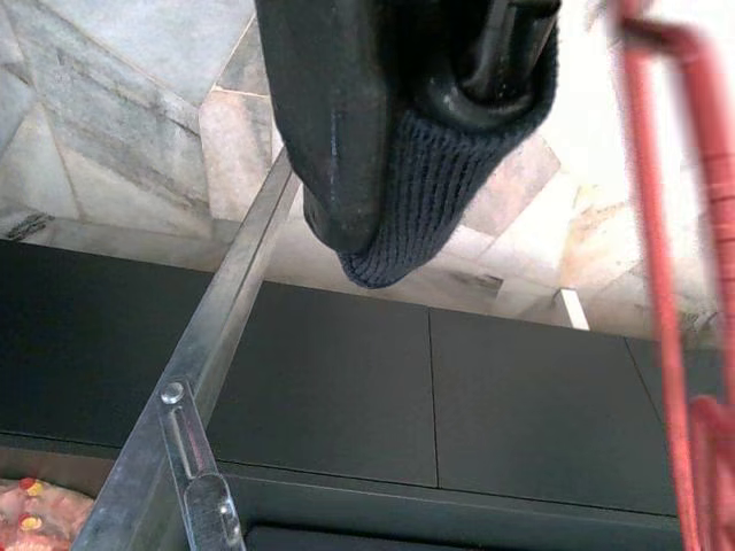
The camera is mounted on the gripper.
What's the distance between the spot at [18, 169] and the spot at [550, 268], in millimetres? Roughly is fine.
Around 1068 mm.
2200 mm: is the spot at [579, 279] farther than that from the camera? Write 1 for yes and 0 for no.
0
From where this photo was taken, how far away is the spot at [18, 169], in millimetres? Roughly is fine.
Roughly 865 mm from the viewpoint.
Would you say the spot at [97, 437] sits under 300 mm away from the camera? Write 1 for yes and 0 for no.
0
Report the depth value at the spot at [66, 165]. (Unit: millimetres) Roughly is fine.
Roughly 855 mm from the viewpoint.
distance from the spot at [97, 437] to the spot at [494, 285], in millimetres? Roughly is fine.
approx 787 mm
